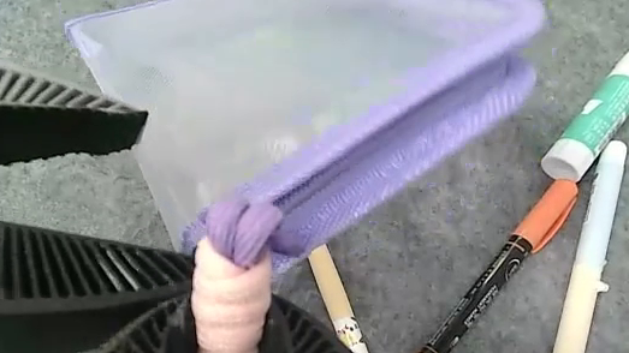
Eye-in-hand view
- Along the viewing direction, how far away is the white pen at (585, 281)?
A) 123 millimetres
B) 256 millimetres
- B)
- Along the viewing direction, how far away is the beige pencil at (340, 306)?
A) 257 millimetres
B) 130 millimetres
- A)
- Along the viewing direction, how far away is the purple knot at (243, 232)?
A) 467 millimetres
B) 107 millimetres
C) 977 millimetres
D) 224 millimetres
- B)
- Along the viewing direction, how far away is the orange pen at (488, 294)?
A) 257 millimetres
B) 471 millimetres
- A)
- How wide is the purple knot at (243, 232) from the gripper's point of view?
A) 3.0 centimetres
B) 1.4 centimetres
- B)
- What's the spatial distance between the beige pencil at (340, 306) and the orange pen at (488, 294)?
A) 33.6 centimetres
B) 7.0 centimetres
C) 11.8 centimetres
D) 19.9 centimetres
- B)
